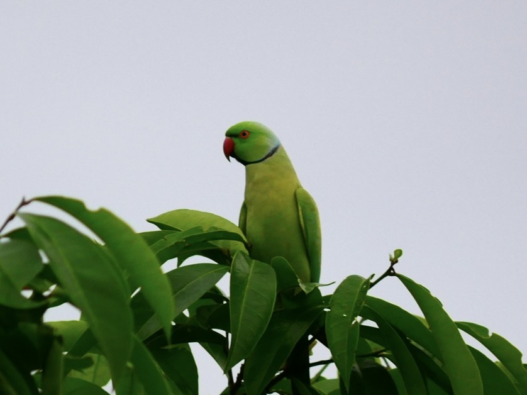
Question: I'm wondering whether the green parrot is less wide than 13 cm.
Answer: yes

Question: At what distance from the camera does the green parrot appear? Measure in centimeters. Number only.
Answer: 96

